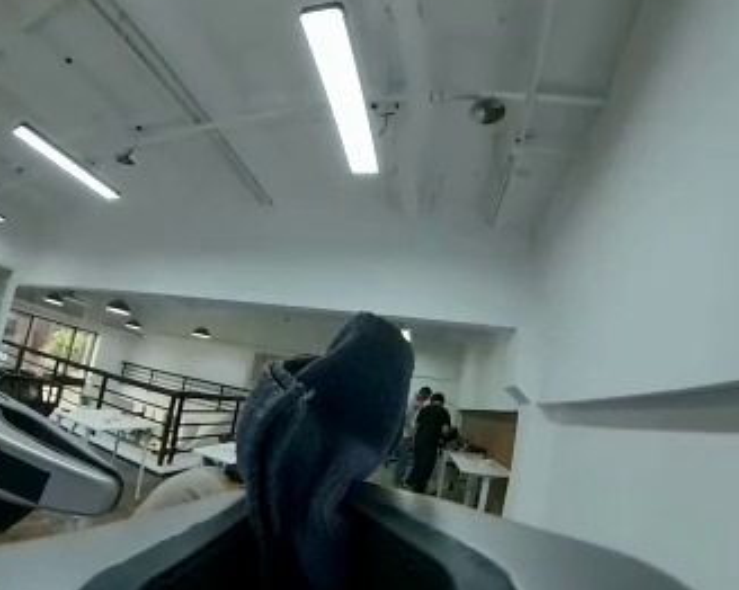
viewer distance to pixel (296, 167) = 3262 mm
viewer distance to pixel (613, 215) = 1809 mm
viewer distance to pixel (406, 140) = 2609 mm
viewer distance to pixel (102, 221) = 4281 mm
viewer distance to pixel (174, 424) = 3403 mm
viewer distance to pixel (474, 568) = 58 mm
